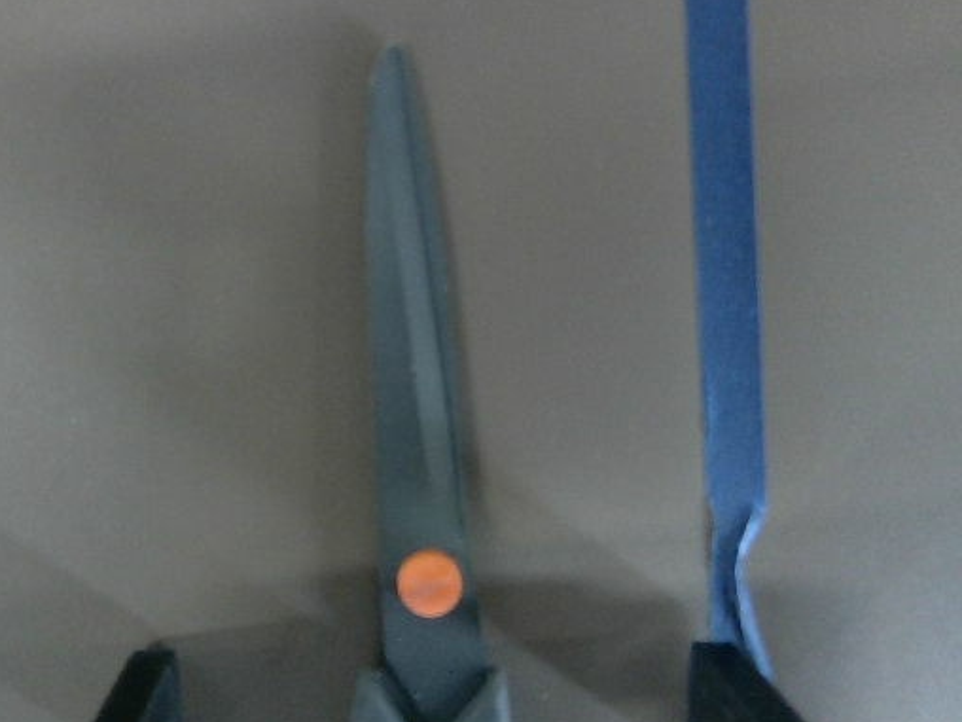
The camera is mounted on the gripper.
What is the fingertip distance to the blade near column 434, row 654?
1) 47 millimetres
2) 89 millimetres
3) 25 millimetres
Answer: 3
